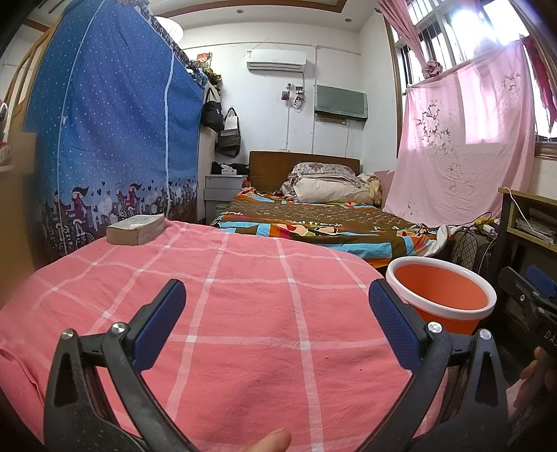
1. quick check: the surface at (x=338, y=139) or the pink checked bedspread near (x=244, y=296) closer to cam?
It's the pink checked bedspread near (x=244, y=296).
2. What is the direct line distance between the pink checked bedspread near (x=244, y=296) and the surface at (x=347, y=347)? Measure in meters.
I get 0.127 m.
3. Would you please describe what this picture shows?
The picture shows a bedroom with a pink checked cover in the foreground, a bed with patterned bedding behind it, an orange and white tub, a pink curtain by the window, a blue patterned curtain on the left, and black gripper fingers at the lower edge.
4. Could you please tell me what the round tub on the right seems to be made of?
It seems to be plastic.
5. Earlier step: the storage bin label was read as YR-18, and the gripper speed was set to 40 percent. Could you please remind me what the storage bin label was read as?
The storage bin label was read as YR-18.
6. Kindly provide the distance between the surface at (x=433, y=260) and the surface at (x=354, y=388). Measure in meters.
Around 0.468 m, point to point.
